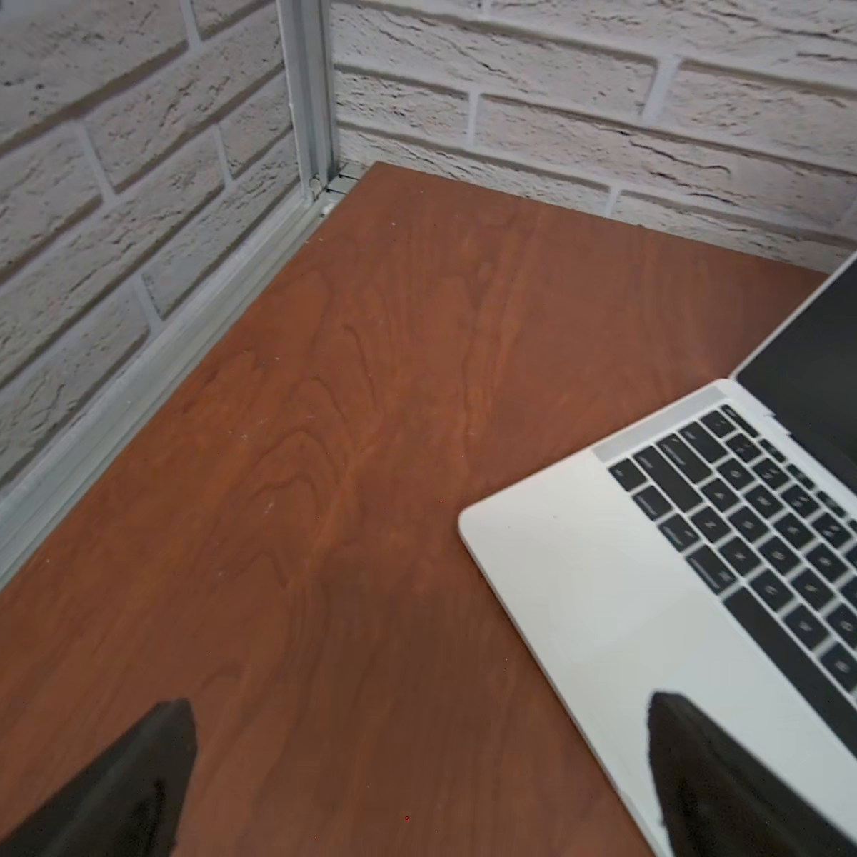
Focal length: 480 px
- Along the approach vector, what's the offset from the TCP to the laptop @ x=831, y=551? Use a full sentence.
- For the fingertips to be even with the laptop @ x=831, y=551, the arm must advance 13.5 centimeters.
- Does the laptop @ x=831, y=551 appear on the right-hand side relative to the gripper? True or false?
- True.
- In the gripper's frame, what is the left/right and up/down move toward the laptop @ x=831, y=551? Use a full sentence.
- To line the gripper up with the laptop @ x=831, y=551 in its own frame, it should move 21.2 centimeters to the right and 7.6 centimeters down.
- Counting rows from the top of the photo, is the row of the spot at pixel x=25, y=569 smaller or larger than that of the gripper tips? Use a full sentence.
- The row number is smaller for the spot at pixel x=25, y=569.
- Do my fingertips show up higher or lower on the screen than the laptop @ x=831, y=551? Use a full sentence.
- In the image, the fingertips appear lower than the laptop @ x=831, y=551.
